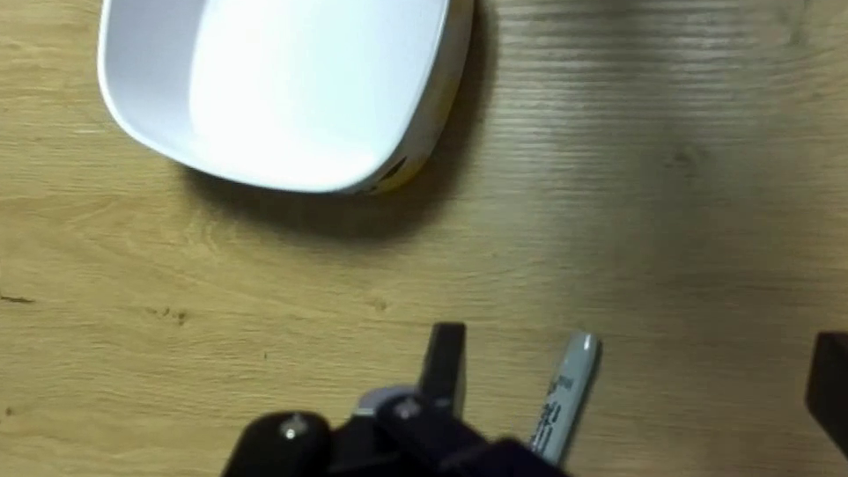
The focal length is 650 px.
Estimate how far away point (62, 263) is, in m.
0.401
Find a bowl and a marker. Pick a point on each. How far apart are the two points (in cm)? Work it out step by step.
Bowl: at (277, 72), depth ≈ 36.9 cm
Marker: at (571, 383), depth ≈ 33.3 cm
Offset in the image plane ≈ 23.8 cm
Depth offset = 36.9 − 33.3 = 3.6 cm
Total distance = √(offset in the image plane² + depth offset²) = √(23.8² + 3.6²) = 24.1 cm
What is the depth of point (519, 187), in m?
0.348
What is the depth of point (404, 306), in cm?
36.0
